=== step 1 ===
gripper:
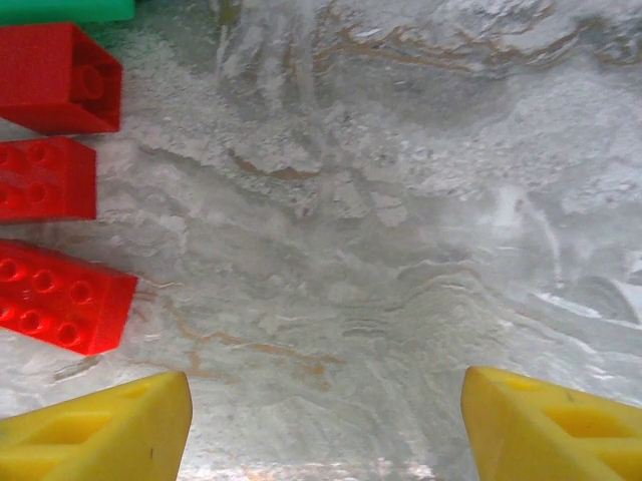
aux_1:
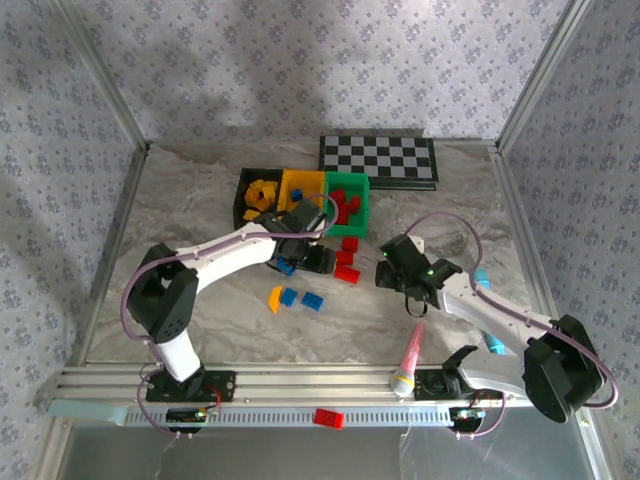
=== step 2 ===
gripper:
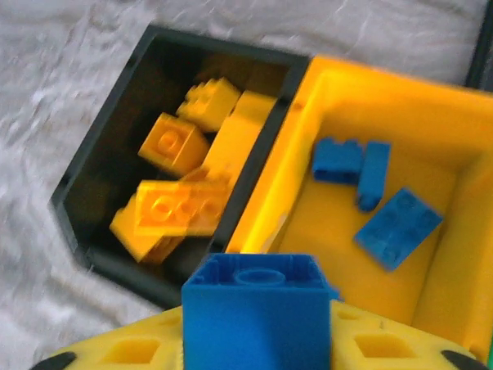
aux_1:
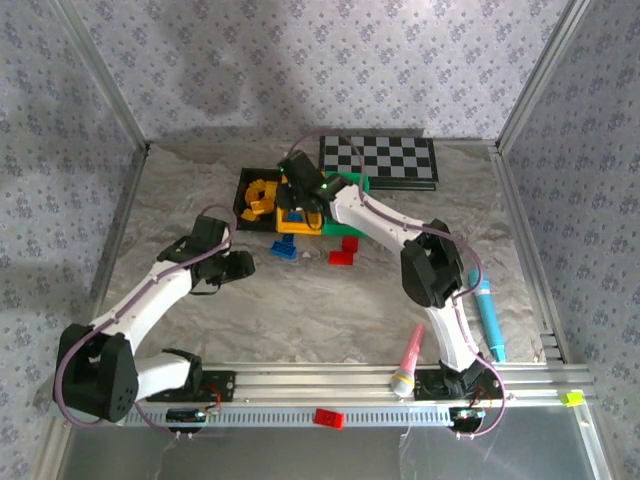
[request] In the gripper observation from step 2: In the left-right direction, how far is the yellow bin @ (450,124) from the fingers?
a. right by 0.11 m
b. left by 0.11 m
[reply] a. right by 0.11 m
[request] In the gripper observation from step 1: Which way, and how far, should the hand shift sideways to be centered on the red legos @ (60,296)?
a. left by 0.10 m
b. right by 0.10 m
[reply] a. left by 0.10 m
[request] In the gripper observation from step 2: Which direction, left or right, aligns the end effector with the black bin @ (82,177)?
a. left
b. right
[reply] a. left
